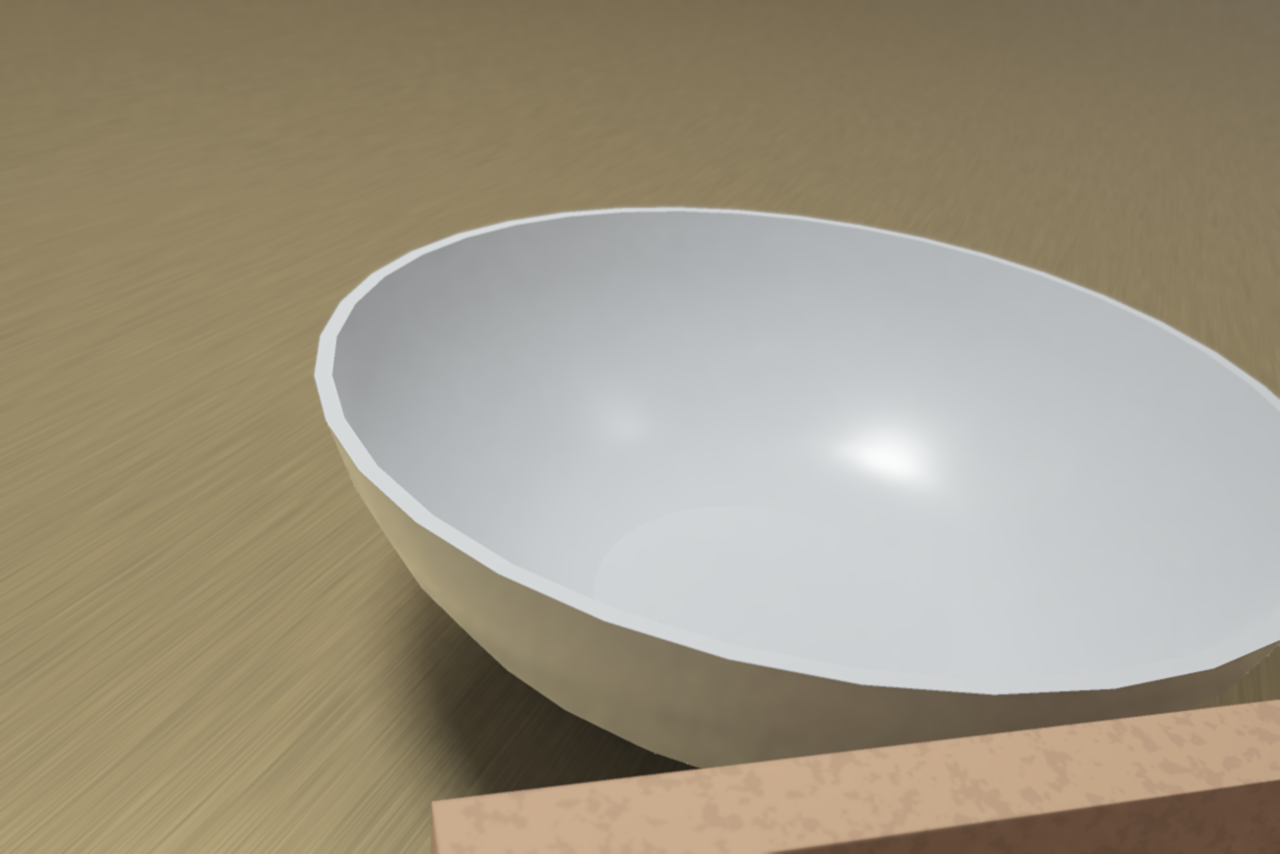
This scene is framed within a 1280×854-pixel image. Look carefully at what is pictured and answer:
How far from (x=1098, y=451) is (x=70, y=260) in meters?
0.34

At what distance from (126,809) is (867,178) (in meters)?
0.49

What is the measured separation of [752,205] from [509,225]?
0.27 m

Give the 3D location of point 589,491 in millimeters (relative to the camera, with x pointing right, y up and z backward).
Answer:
(-12, -16, -280)

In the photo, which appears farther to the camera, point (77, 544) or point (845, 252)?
point (845, 252)

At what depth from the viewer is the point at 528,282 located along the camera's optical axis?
0.938 feet

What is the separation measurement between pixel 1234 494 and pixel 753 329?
0.13 m

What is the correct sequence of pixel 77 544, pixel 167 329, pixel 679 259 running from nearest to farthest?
pixel 77 544
pixel 679 259
pixel 167 329

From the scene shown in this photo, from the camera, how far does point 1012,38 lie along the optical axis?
3.630ft

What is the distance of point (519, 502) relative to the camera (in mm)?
263

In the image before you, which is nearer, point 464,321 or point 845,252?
point 464,321

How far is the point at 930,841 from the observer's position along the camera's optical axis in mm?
108

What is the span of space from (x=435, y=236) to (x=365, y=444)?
0.839ft

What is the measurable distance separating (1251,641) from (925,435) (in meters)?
0.14

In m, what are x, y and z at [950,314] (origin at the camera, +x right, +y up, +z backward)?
(0.082, 0.030, -0.301)

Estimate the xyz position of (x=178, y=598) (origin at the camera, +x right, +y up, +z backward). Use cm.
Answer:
(-9.8, -3.6, -24.2)

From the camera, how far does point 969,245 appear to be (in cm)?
51.3

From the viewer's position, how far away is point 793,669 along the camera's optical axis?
0.14 metres

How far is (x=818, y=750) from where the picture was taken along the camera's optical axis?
0.16 m

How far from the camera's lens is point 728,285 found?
310 mm

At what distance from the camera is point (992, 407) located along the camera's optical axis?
29.1 cm

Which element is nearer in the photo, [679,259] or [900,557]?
[900,557]

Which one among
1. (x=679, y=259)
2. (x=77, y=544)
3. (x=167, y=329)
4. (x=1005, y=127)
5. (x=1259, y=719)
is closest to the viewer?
(x=1259, y=719)
